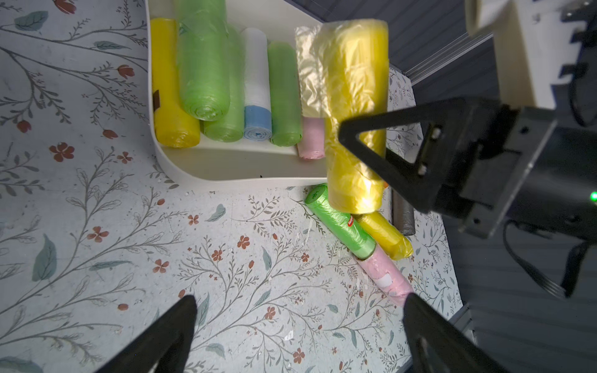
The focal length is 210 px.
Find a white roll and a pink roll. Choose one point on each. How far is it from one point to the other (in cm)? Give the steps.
White roll: pixel (256, 39), depth ~ 29.4 cm
Pink roll: pixel (378, 266), depth ~ 36.0 cm
Gap across the image ~ 37.8 cm
Depth gap = 36.0 - 29.4 = 6.6 cm
Total distance = sqrt(gap across the image**2 + depth gap**2) = sqrt(37.8**2 + 6.6**2) = 38.4 cm
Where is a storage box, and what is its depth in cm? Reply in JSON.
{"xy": [245, 163], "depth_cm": 29.9}
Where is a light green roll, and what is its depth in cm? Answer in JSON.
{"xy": [287, 126], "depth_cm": 30.0}
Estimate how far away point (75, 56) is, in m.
0.22
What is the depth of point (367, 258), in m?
0.36
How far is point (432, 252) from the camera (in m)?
0.58
